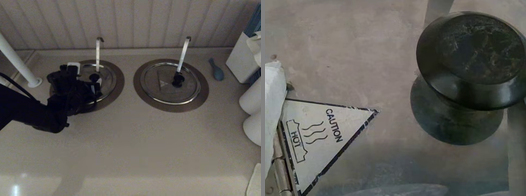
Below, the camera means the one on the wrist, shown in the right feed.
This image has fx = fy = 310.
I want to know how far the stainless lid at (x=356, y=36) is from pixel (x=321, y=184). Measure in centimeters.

I get 7.3 centimeters.

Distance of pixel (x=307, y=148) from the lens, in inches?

Close to 4.9 inches.

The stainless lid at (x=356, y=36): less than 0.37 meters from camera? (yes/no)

Yes.

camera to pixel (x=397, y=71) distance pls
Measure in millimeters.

Depth: 144 millimeters.

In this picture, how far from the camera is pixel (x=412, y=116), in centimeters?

I'd estimate 13.4 centimeters.

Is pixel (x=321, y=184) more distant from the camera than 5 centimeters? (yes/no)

Yes.

